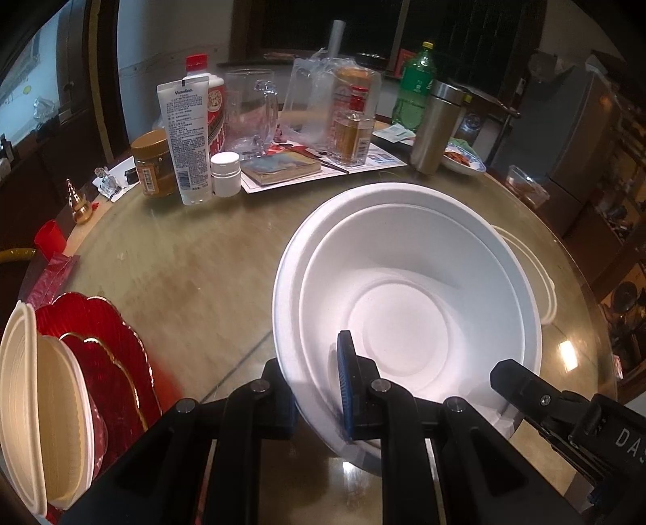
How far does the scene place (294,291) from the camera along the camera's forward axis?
97 mm

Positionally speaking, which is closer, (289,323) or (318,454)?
(289,323)

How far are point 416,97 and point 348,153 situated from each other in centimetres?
46.7

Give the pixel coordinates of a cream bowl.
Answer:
[45,420]

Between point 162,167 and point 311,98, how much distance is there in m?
0.240

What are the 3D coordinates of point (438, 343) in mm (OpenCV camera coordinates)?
(77, 45, 145)

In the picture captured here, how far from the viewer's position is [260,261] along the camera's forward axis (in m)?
0.266

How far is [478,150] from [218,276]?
4.676 ft

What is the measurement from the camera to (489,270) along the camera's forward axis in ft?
0.439

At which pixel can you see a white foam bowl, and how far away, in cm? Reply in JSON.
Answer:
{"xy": [408, 291], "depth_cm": 15.9}

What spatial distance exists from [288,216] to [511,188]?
71.6cm

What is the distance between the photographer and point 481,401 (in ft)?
0.337

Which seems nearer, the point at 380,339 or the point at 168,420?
the point at 168,420

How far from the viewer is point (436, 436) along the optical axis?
6.4 centimetres

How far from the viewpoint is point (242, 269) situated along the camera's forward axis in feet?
0.838

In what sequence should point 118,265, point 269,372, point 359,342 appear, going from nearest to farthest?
1. point 269,372
2. point 359,342
3. point 118,265

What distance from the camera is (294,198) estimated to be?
0.341 m

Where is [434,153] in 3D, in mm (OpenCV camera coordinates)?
(214, -225, 393)

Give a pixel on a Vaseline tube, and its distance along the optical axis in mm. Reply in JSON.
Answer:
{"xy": [186, 137], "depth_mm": 209}

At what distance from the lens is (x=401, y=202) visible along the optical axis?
0.447ft
